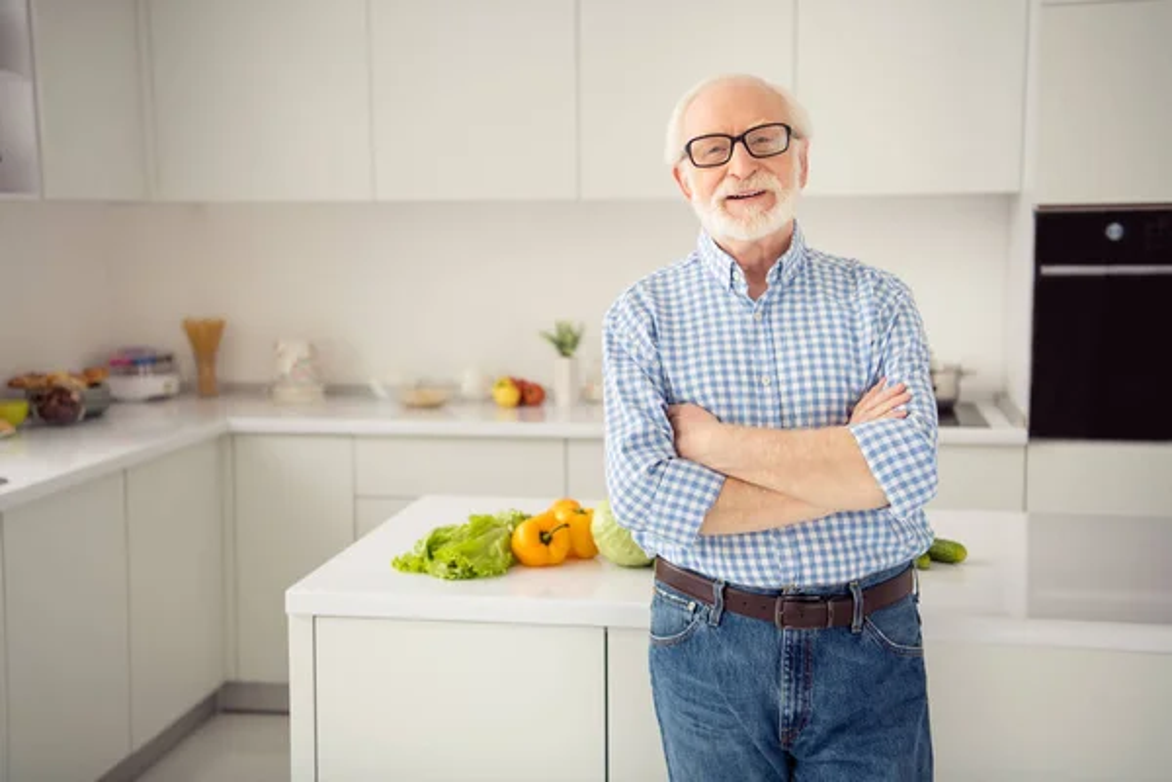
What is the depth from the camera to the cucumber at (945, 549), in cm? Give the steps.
Edges: (929, 548), (967, 555)
True size across the line of sight: about 6.6 cm
Apparent size = sqrt((967 - 929)^2 + (555 - 548)^2) = 39 px
Focal length: about 1290 px
Depth = focal length * true size / apparent size = 1290 * 6.6 / 39 = 218.3 cm
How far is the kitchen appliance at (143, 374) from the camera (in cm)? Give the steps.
Edges: (105, 380), (180, 380)
True size across the line of sight: about 25.1 cm
Apparent size = 180 - 105 = 75 px
Depth = focal length * true size / apparent size = 1290 * 25.1 / 75 = 431.7 cm
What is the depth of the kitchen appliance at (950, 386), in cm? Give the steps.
Edges: (950, 363), (950, 414)
True size across the line of sight: about 15.5 cm
Apparent size = 414 - 363 = 51 px
Depth = focal length * true size / apparent size = 1290 * 15.5 / 51 = 392.1 cm
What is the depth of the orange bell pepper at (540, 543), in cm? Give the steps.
Edges: (510, 541), (570, 541)
True size across the line of sight: about 10.1 cm
Apparent size = 570 - 510 = 60 px
Depth = focal length * true size / apparent size = 1290 * 10.1 / 60 = 217.2 cm
